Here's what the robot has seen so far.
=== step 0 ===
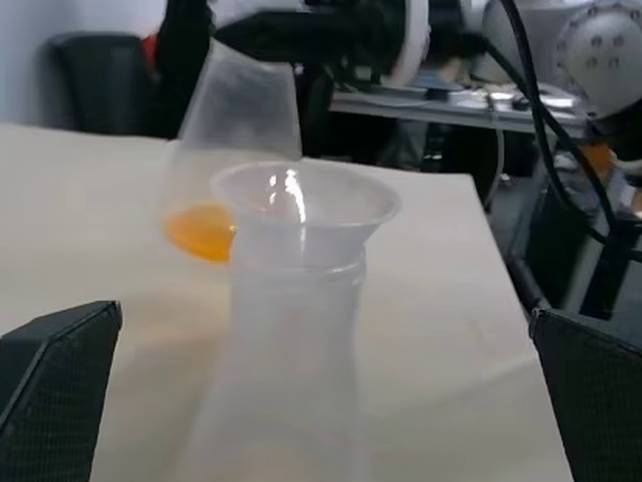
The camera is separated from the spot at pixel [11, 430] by 5.9 cm.
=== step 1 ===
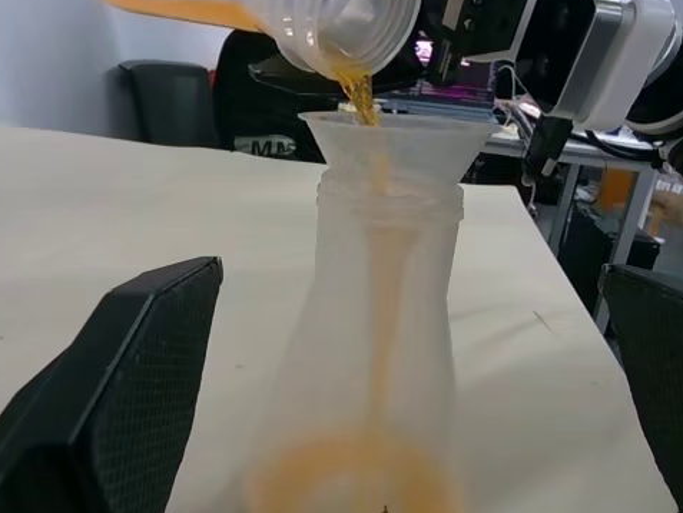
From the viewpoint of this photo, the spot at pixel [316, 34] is 16.4 cm away.
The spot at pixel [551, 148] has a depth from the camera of 20.0 cm.
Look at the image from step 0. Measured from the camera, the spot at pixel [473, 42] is 35.4 cm away.
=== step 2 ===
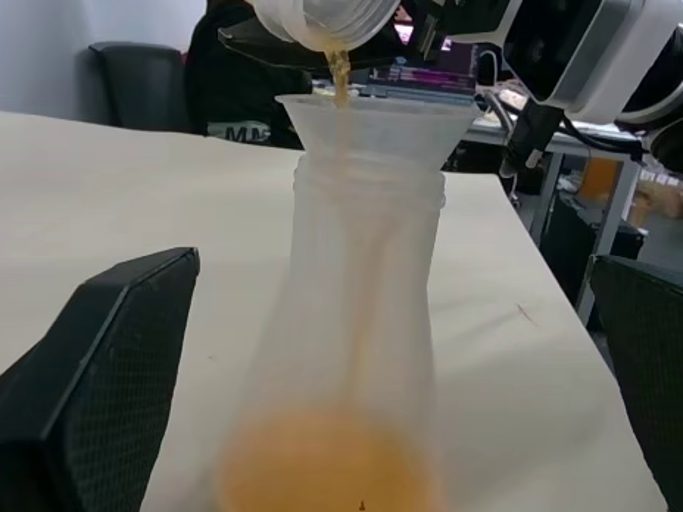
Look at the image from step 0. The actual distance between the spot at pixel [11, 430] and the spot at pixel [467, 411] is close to 29.7 cm.
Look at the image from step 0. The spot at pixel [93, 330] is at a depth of 8.5 cm.
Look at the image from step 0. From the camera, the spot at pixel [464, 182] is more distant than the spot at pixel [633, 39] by 37.7 cm.
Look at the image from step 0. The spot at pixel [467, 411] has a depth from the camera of 32.6 cm.
